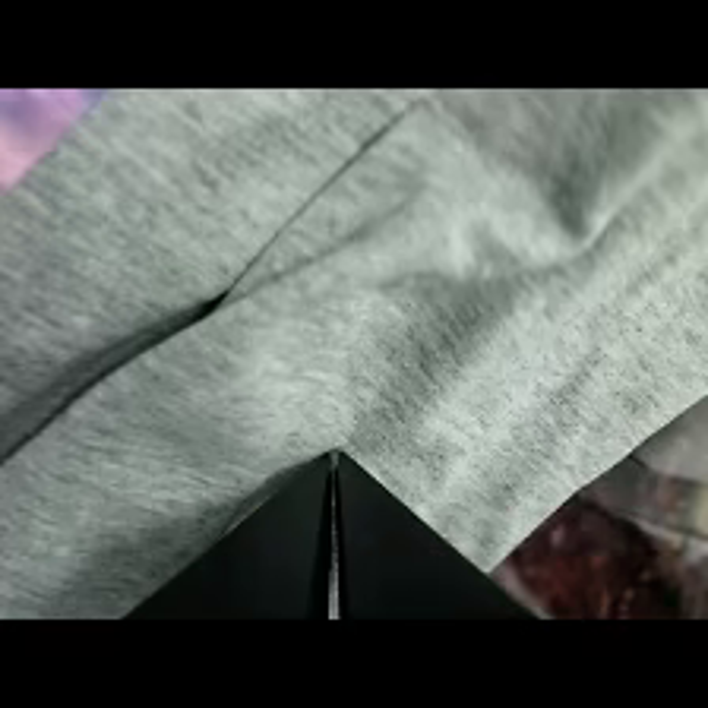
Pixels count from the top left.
[request] How far away from the viewer does pixel column 197, row 200 sit? Roughly is fine.
[reply] 11 centimetres
[request] Please report the distance between the lens and pixel column 346, row 273. Roughly is fine.
[reply] 12 centimetres
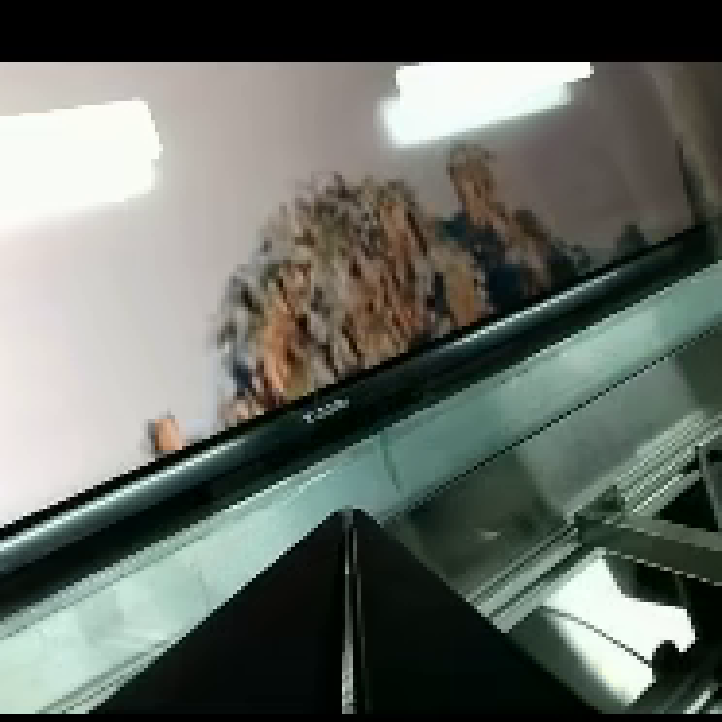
[request] How far away from the viewer does pixel column 137, row 425 sit? Roughly is fine.
[reply] 37 centimetres
[request] Please report the distance between the lens and pixel column 393, row 289. Roughly is fine.
[reply] 47 centimetres
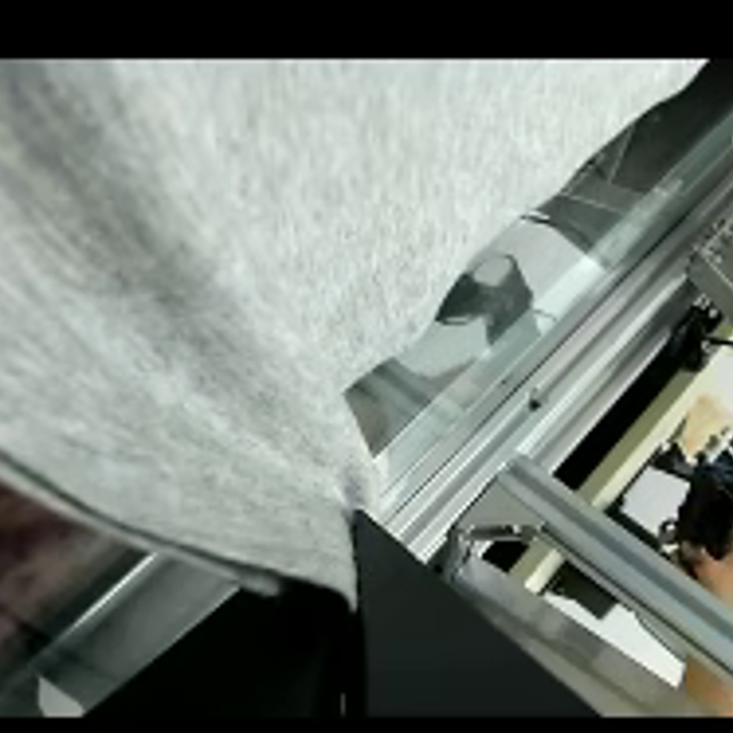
[request] How far away from the viewer does pixel column 480, row 409 sit? Roughly is fine.
[reply] 40 centimetres
[request] Please report the distance between the lens and pixel column 586, row 315. Roughly is fine.
[reply] 47 centimetres
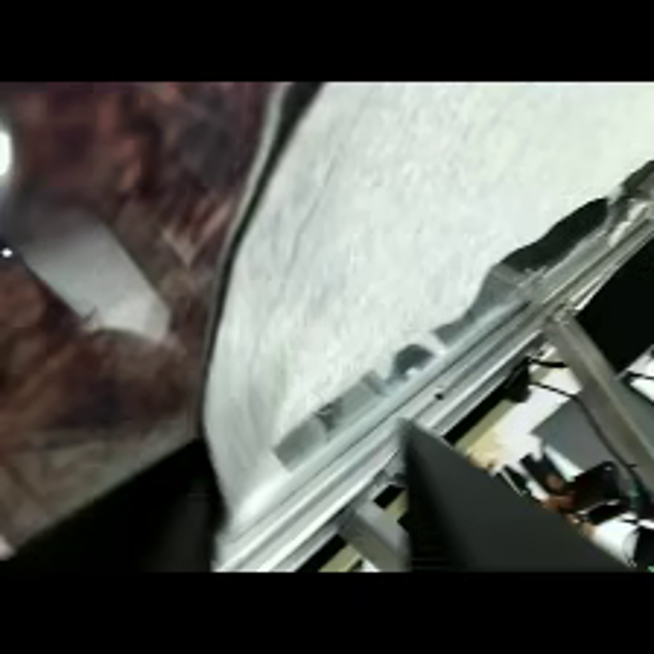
[request] How far away from the viewer does pixel column 599, row 278 sit? Roughly is fine.
[reply] 58 centimetres
[request] Please report the distance between the lens and pixel column 553, row 340. Roughly is fine.
[reply] 54 centimetres
